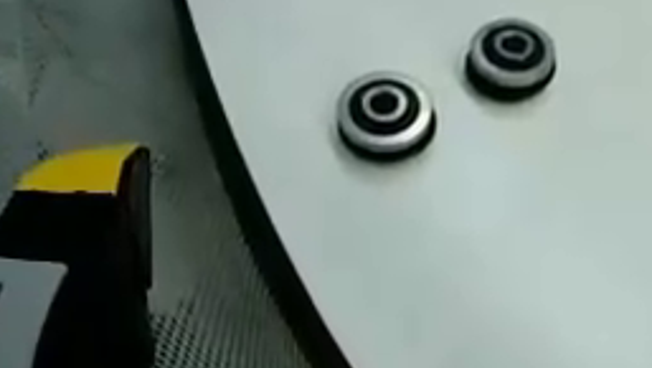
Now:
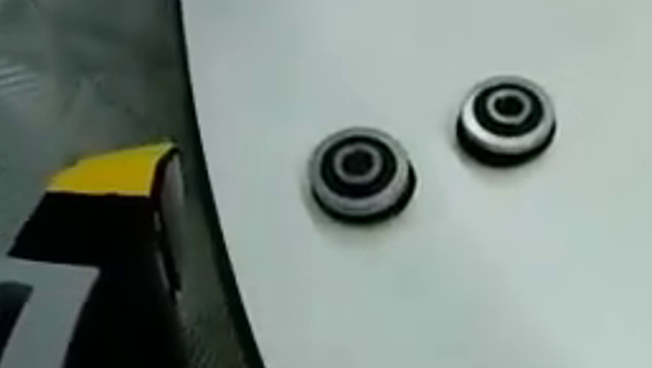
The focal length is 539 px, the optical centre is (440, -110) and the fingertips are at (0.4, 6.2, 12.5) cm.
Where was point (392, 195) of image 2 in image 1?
[417, 132]
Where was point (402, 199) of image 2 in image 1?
[426, 135]
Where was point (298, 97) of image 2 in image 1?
[310, 48]
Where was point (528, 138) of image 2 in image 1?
[533, 72]
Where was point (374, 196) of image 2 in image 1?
[400, 133]
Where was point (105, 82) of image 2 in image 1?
[92, 58]
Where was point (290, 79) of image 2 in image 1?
[300, 32]
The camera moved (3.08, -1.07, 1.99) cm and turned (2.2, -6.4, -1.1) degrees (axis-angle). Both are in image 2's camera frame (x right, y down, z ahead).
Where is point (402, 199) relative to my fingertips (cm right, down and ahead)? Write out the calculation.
Match in image 1: (426, 135)
Lens distortion: significant, but it mostly cancels in the depth
With the camera's turn undone = (426, 135) rotated by (-2.2, 6.4, 1.1) degrees = (482, 161)
Disparity in x = 482 − 402 = 80 px
Pixels from centre = 482 − 440 = 42 px
Depth = (focal length × move right − pixels from centre × move ahead) ÷ disparity = (539 × 3.08 − 42 × 1.99) ÷ 80 = (1660.12 − 83.58) ÷ 80 = 1576.54 ÷ 80 = 19.7 cm
Right of the camera ≈ -1.6 cm
Down from the camera ≈ 12.8 cm
From the fingertips = (right, down, depth) − fingertips = (-1.6, 12.8, 19.7) − (0.4, 6.2, 12.5) = (-2.0, 6.6, 7.2) cm
Between the fingers? no
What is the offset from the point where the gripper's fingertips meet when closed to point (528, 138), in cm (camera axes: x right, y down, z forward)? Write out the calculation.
Match in image 1: (533, 72)
Lens distortion: significant, but it mostly cancels in the depth
With the camera's turn undone = (533, 72) rotated by (-2.2, 6.4, 1.1) degrees = (594, 103)
Disparity in x = 594 − 528 = 66 px
Pixels from centre = 594 − 440 = 154 px
Depth = (focal length × move right − pixels from centre × move ahead) ÷ disparity = (539 × 3.08 − 154 × 1.99) ÷ 66 = (1660.12 − 306.46) ÷ 66 = 1353.66 ÷ 66 = 20.5 cm
Right of the camera ≈ 3.7 cm
Down from the camera ≈ 10.3 cm
From the fingertips = (right, down, depth) − fingertips = (3.7, 10.3, 20.5) − (0.4, 6.2, 12.5) = (3.3, 4.1, 8.0) cm
Between the fingers? no
